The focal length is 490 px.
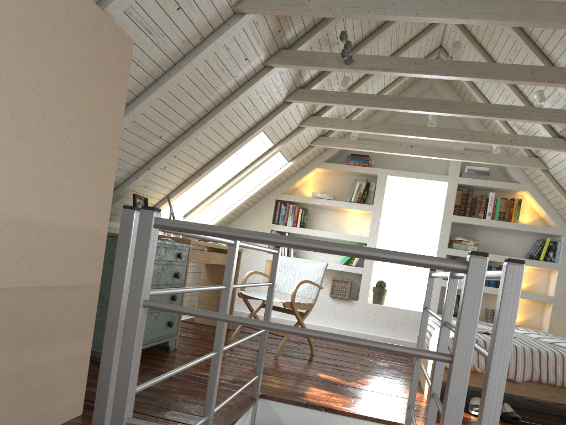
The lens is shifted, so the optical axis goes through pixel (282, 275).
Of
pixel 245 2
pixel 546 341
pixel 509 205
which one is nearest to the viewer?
pixel 245 2

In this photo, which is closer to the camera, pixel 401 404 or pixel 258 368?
pixel 258 368

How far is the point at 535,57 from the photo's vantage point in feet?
10.4

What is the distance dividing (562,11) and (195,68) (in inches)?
65.5

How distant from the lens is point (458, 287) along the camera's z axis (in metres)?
4.84

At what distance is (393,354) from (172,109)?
321 cm

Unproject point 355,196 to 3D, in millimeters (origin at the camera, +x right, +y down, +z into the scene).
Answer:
(748, -825, 5043)

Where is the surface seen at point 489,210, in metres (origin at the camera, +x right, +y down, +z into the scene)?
(2.05, -0.65, 4.82)

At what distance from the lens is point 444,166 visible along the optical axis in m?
5.06

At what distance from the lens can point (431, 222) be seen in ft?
17.0

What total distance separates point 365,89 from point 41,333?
3.51 meters

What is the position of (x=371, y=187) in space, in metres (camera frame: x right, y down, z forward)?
(0.92, -0.91, 5.03)

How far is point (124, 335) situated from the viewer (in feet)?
3.29

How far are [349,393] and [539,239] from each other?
3060mm

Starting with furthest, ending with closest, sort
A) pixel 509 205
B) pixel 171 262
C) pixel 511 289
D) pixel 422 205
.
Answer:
pixel 422 205, pixel 509 205, pixel 171 262, pixel 511 289

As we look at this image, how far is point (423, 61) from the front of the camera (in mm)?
2658

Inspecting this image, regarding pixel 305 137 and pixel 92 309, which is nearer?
pixel 92 309

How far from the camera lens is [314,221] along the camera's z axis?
210 inches

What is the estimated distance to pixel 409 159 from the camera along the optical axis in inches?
202

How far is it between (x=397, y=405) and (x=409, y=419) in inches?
18.2

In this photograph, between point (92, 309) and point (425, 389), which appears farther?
point (425, 389)

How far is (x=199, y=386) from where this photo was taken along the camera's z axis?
8.80ft

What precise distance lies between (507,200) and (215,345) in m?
3.97
